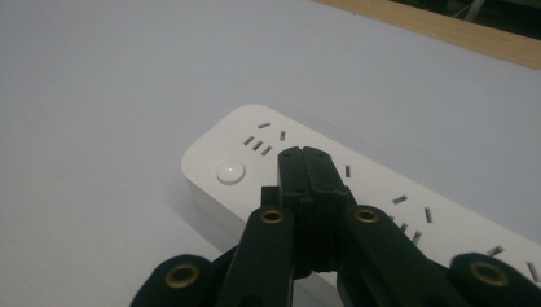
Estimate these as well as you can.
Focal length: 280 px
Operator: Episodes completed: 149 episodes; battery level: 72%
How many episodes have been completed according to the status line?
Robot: According to the status line, 149 episodes have been completed.
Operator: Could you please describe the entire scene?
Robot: A white power strip with several socket slots and a round button at one end lies on a pale, plain surface. A black gripper with brass-coloured fittings at its joints extends over it from the bottom of the view. A wood-coloured edge is visible at the upper right, with a darker area beyond it.
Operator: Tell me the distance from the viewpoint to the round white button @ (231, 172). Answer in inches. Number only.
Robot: 5.8
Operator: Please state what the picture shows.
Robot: The picture shows a black gripper positioned over a white power strip on a pale surface.
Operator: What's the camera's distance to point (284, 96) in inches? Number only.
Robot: 9.1
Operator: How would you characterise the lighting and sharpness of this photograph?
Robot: The photograph is dimly lit and slightly soft in focus.
